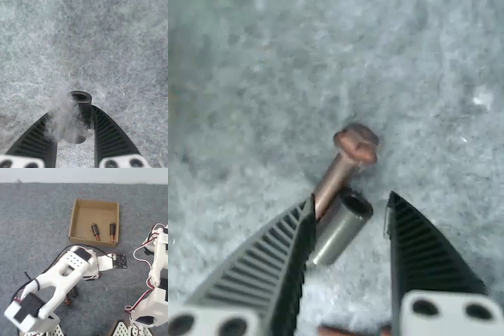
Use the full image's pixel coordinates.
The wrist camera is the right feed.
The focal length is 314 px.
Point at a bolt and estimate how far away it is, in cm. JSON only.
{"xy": [347, 159], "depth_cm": 12.9}
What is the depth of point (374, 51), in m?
0.12
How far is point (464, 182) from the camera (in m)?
0.14
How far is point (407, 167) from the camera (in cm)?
13.5
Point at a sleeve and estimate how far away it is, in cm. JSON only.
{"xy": [340, 229], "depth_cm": 13.5}
